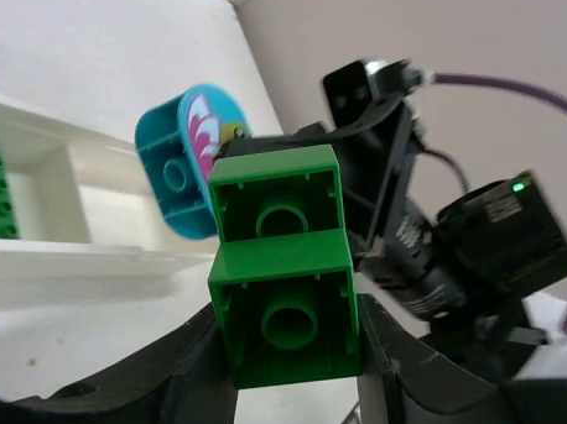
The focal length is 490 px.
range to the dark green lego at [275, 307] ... 11.8 centimetres
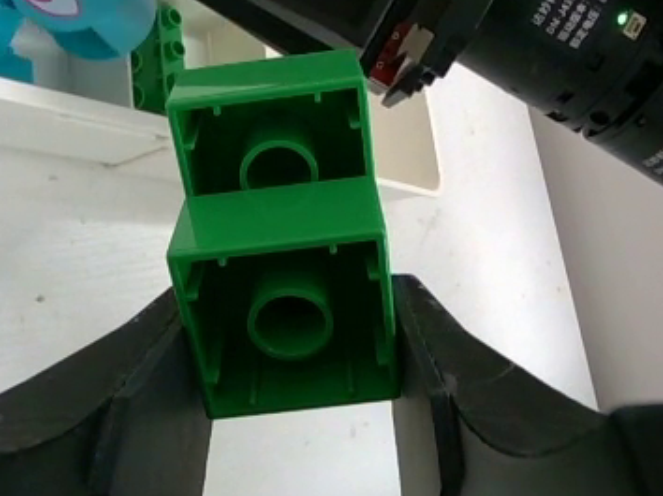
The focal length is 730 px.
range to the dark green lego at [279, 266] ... 12.4 centimetres
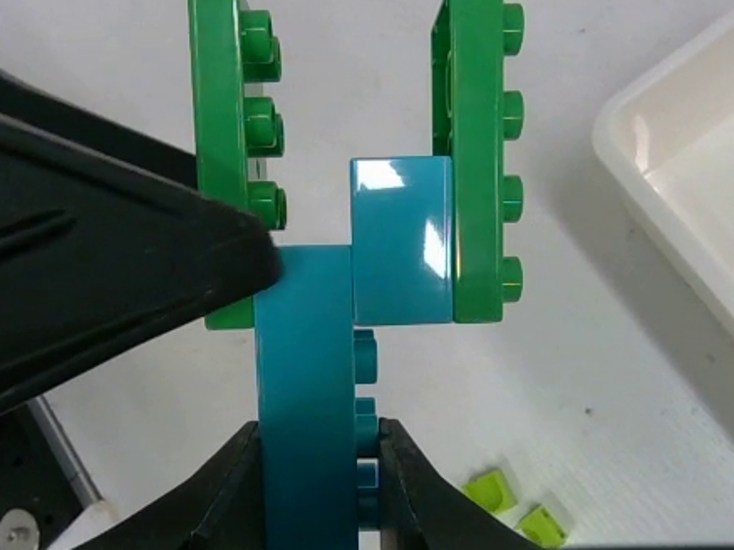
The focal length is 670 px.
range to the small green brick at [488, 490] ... 26.5 centimetres
